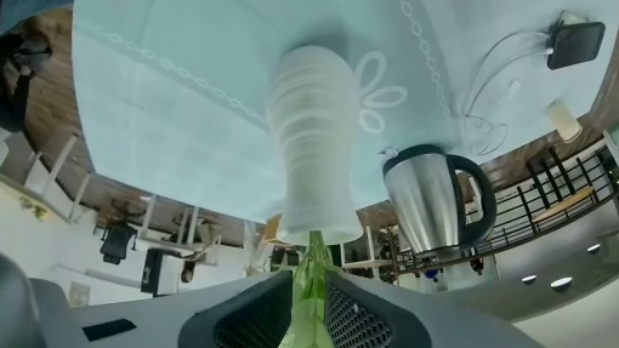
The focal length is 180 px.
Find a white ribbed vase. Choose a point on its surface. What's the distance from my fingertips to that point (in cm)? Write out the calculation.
Where the fingertips would meet: pixel (295, 270), depth ≈ 10.7 cm
White ribbed vase: pixel (316, 143), depth ≈ 13.0 cm
Ahead = object depth − fingertip depth = 13.0 − 10.7 = 2.3 cm
Right of the fingertips ≈ 1.3 cm
Down from the fingertips ≈ -8.2 cm
Straight-line distance = √(ahead² + right² + down²) = √(2.3² + 1.3² + (-8.2)²) = 8.6 cm
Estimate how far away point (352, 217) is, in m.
0.119
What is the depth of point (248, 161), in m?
0.374
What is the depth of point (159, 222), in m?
3.206
